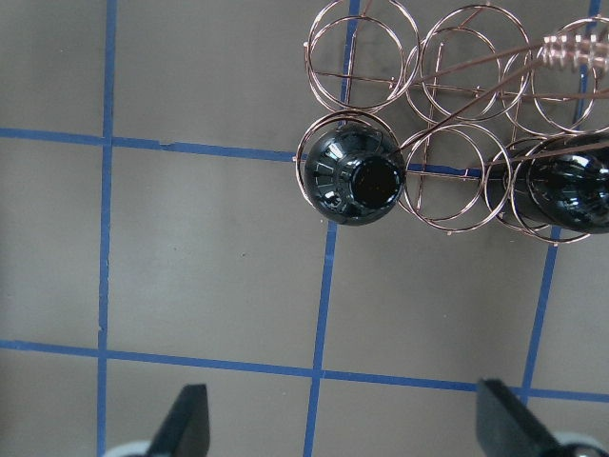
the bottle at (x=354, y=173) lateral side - right
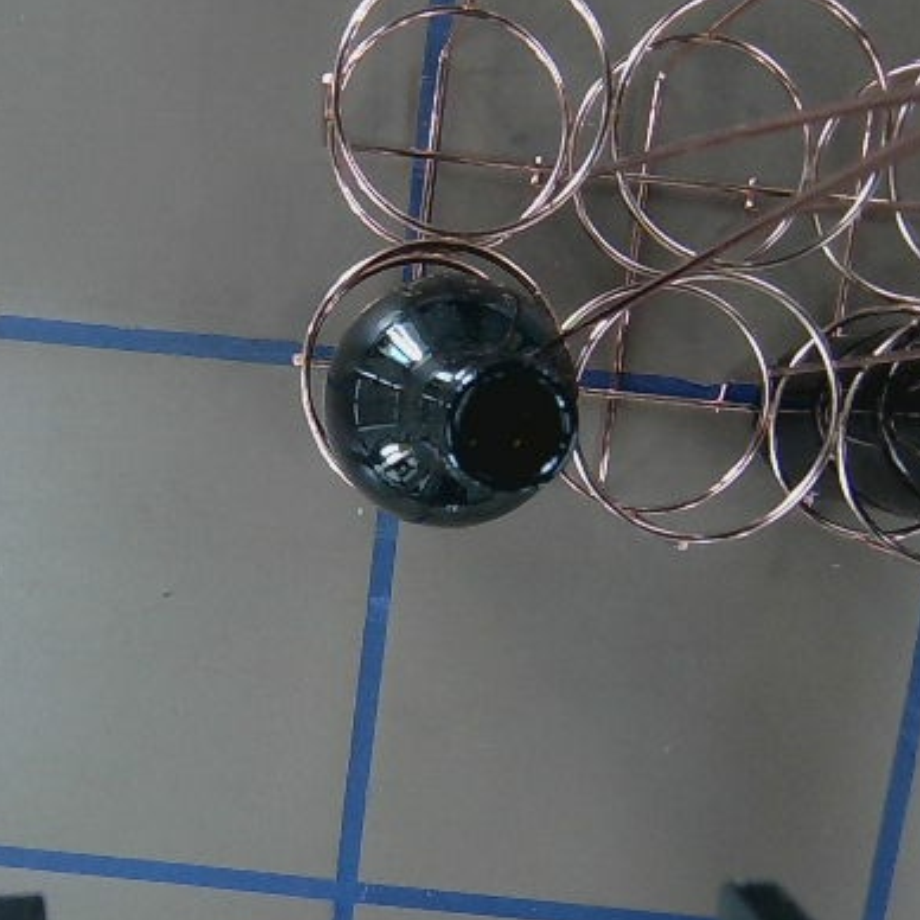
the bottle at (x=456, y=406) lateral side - right
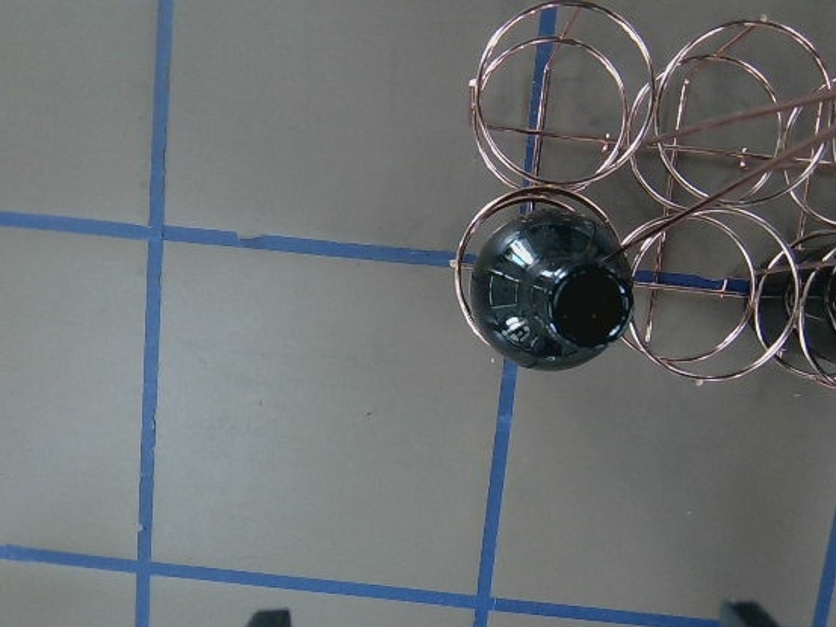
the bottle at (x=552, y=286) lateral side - right
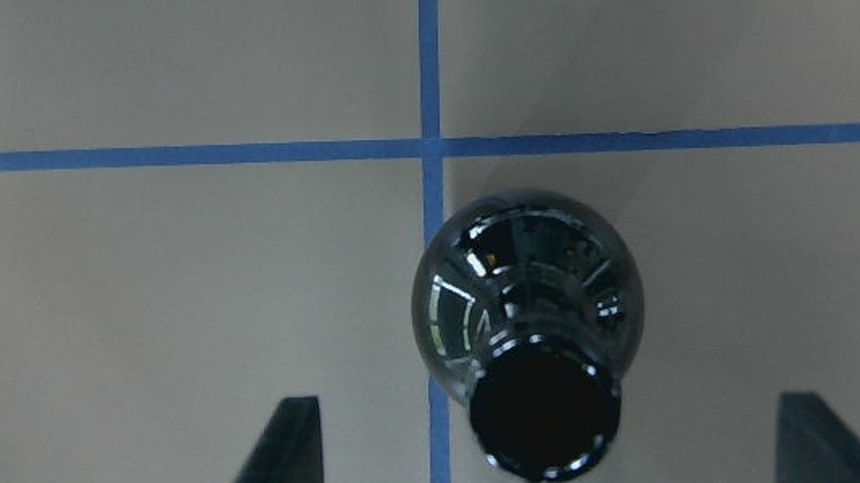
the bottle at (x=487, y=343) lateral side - left
